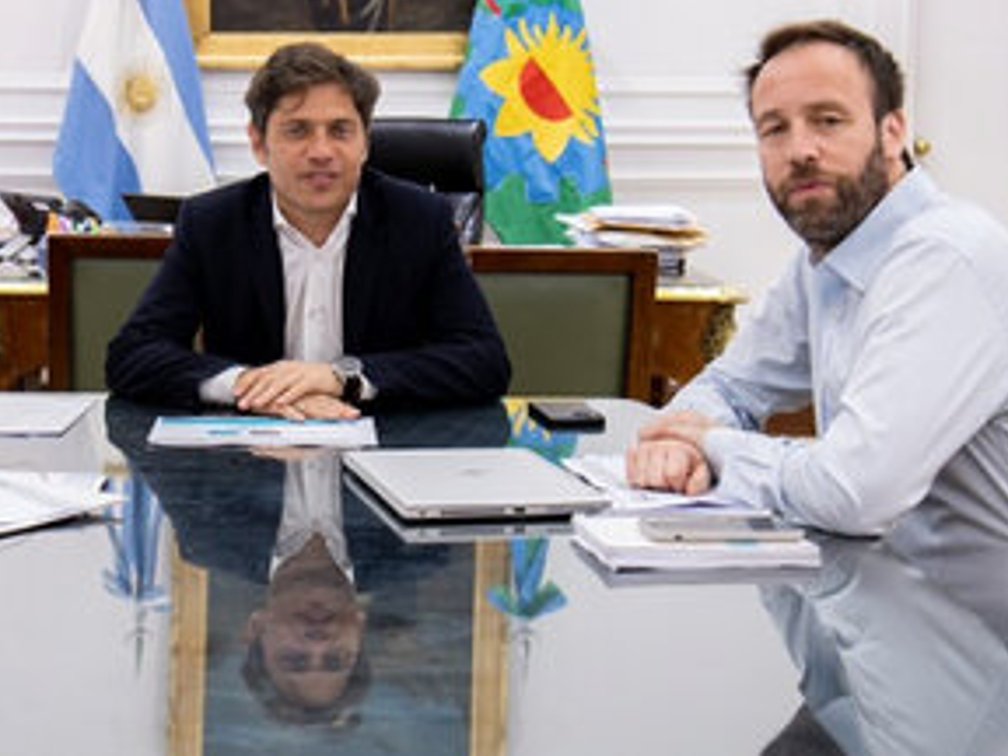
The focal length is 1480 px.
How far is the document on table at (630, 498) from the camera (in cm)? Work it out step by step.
Edge pixels: (563, 461), (736, 505)
Real span ≈ 21.2 cm
Span in pixels = sqrt((736 - 563)^2 + (505 - 461)^2) = 179 px
Depth = focal length * real span / span in pixels = 1480 * 21.2 / 179 = 175.3 cm
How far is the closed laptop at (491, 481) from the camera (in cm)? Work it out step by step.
Edge pixels: (343, 454), (606, 505)
Real span ≈ 30.8 cm
Span in pixels = sqrt((606 - 343)^2 + (505 - 454)^2) = 268 px
Depth = focal length * real span / span in pixels = 1480 * 30.8 / 268 = 170.1 cm
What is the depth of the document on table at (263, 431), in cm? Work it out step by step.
Edge pixels: (150, 430), (377, 434)
Real span ≈ 31.0 cm
Span in pixels = sqrt((377 - 150)^2 + (434 - 430)^2) = 227 px
Depth = focal length * real span / span in pixels = 1480 * 31.0 / 227 = 202.1 cm
